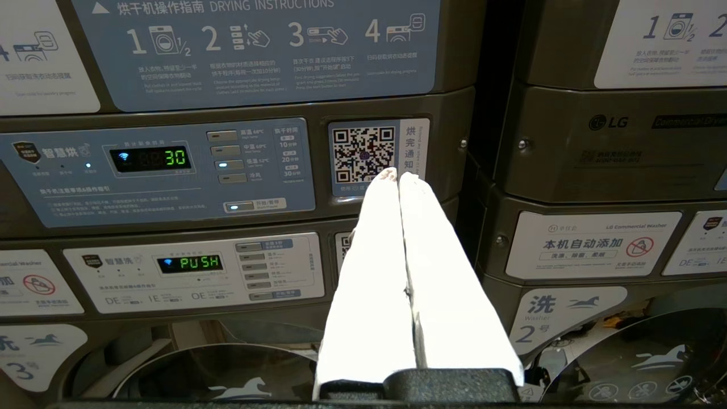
Question: Can the hand, opened 0.1 metres, get around the QR sticker at (364, 148)? (Y/N)
Answer: Y.

Question: How far does the QR sticker at (364, 148) lie from the point of view of this shot (m)? Reply in plain English.
Answer: Looks like 0.379 metres.

